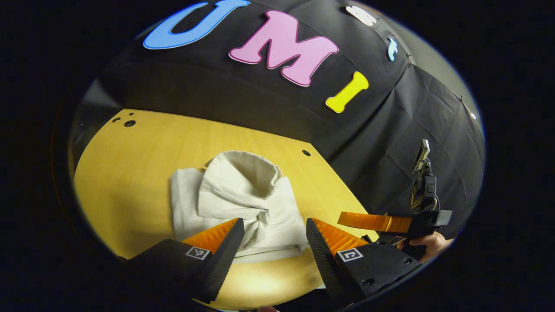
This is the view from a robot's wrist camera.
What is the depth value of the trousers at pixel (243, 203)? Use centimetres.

21.1cm

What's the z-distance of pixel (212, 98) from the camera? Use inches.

16.7in

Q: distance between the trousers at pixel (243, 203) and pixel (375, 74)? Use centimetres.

88.6cm

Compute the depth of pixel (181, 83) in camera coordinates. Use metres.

0.329m

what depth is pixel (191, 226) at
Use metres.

0.161m

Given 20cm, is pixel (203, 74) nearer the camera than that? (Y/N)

N

